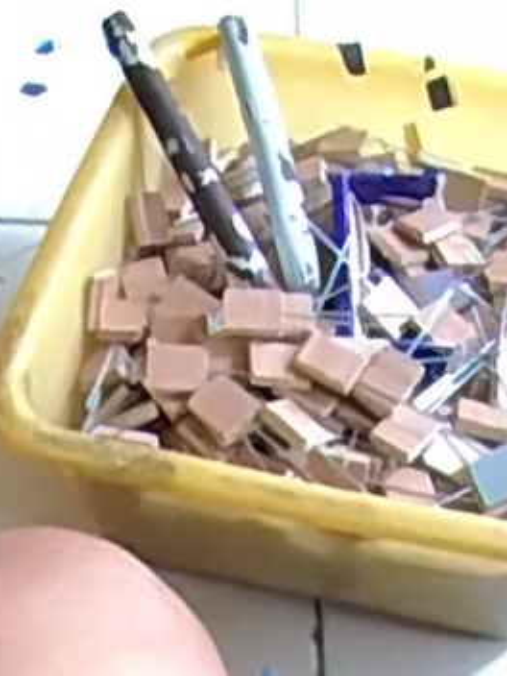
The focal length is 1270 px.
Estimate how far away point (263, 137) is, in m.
0.58
